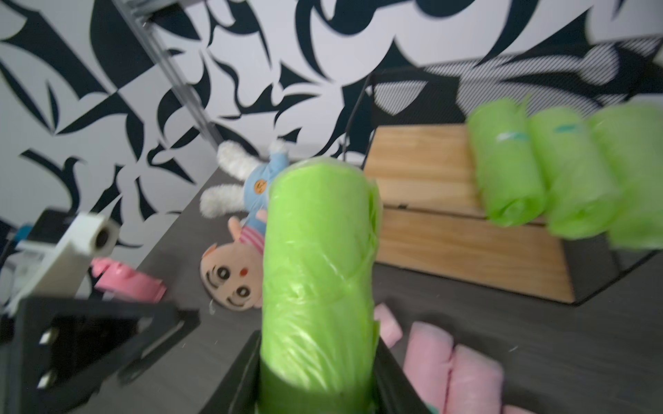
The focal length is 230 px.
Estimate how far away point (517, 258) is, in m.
0.350
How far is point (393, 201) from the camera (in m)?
0.294
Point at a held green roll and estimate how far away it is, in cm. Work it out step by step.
Location: (319, 233)
Opposite edges: (263, 284), (371, 288)
Size in pixels = sqrt((371 - 263)^2 + (288 - 284)^2) = 108 px
Actual size: about 3.9 cm
Depth = focal length * actual size / size in pixels = 230 * 3.9 / 108 = 8.3 cm
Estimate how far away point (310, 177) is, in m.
0.088
